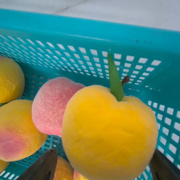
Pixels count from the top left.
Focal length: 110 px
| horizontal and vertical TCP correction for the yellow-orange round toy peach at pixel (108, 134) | right: 0cm, up: 4cm |
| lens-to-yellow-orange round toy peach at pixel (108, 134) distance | 7cm |
